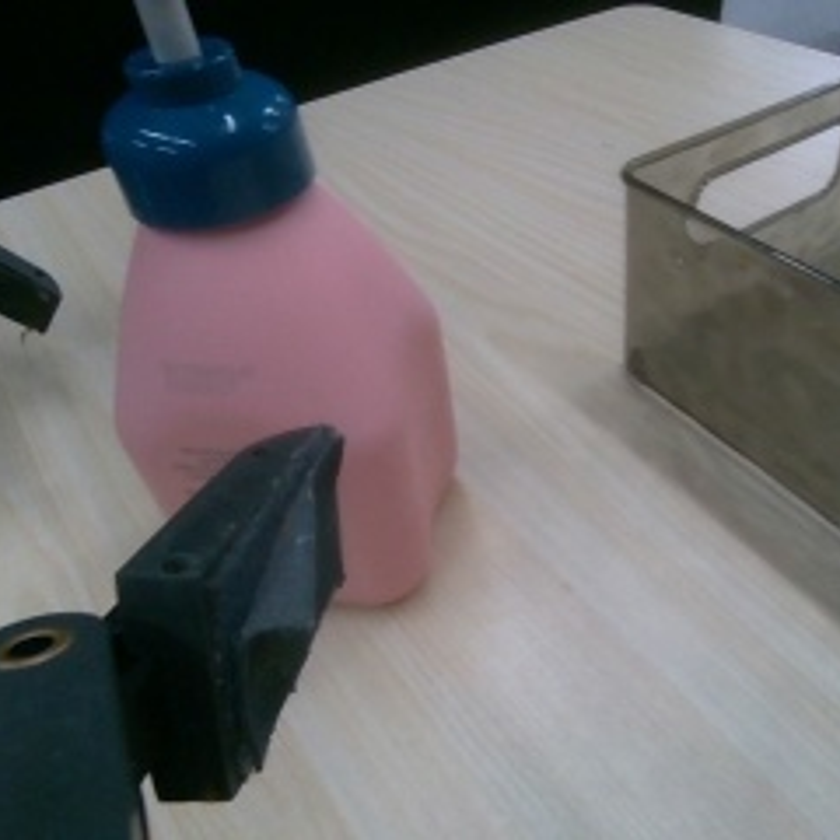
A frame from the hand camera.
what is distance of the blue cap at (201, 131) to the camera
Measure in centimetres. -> 14 centimetres from the camera.
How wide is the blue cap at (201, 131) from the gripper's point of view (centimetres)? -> Maybe 4 centimetres.
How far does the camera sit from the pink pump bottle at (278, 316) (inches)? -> Depth: 6 inches.
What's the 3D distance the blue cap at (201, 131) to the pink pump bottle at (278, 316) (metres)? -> Roughly 0.04 metres.
